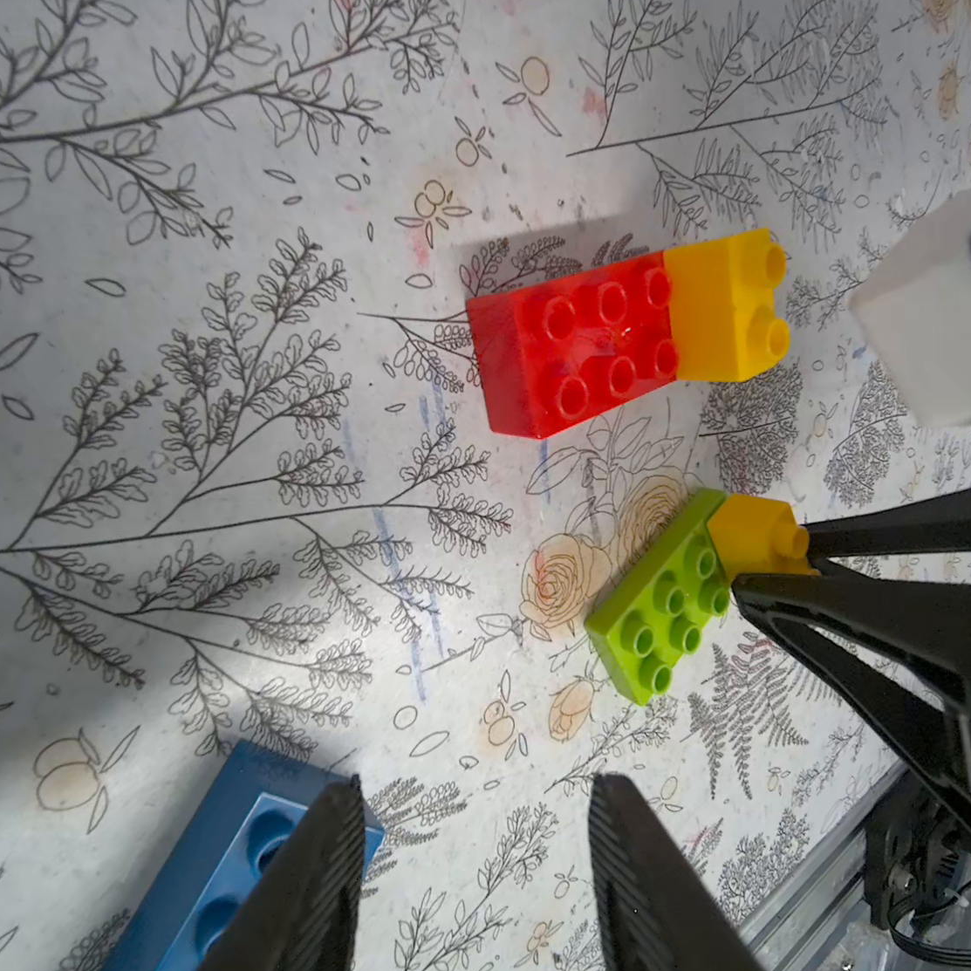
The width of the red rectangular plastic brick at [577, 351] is 1.2 in.
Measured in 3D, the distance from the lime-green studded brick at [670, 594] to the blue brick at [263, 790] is 4.7 in.
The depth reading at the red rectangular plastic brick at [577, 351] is 5.4 in.
